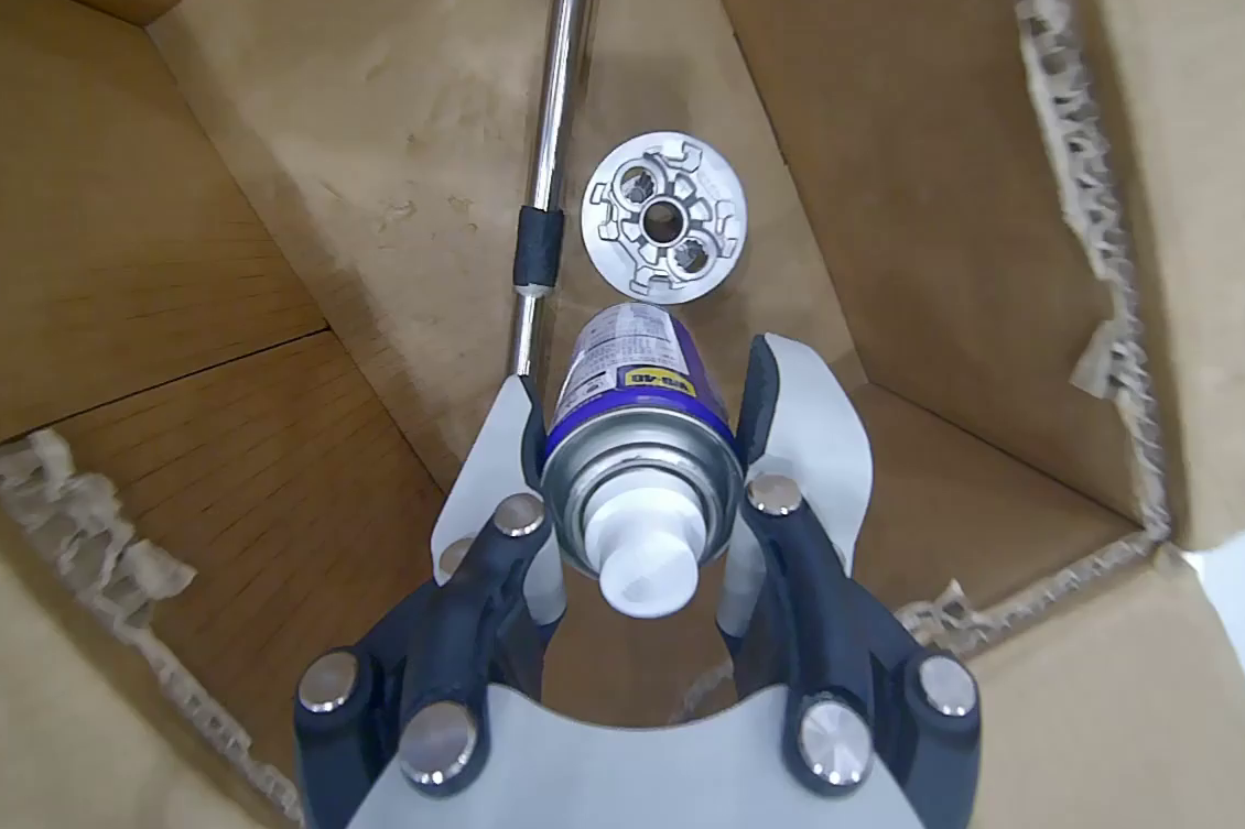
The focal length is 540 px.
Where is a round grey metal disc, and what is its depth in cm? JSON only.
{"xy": [664, 204], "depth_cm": 18.5}
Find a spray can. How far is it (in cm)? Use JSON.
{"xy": [640, 478], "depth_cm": 9.6}
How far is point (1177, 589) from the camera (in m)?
0.119
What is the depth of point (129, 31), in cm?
19.2
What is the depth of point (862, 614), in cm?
7.5
